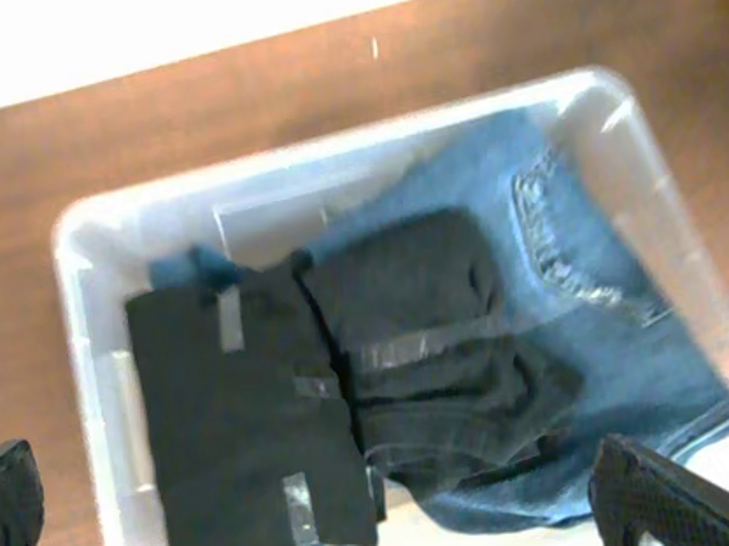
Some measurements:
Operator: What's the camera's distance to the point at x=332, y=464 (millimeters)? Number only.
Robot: 325
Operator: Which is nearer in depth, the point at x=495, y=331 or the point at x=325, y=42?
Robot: point at x=495, y=331
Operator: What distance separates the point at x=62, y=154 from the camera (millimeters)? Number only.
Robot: 514
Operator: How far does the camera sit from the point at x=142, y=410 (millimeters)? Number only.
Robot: 337
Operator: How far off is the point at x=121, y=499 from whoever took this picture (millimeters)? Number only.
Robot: 322
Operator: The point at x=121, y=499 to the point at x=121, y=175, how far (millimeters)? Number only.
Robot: 304
